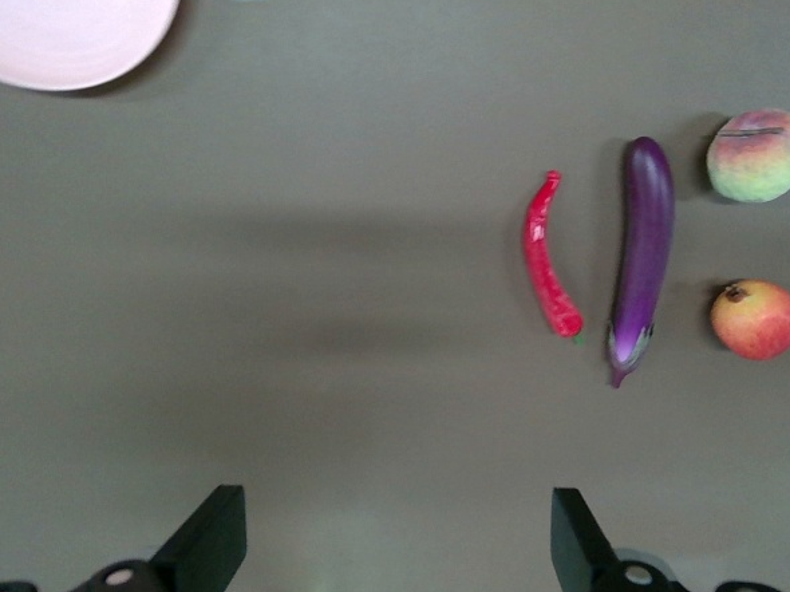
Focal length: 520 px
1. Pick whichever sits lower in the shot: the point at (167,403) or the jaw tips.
the jaw tips
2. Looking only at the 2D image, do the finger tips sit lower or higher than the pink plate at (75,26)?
lower
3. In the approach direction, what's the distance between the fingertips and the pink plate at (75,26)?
approximately 23.2 centimeters
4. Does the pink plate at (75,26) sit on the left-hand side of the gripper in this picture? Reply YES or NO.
YES
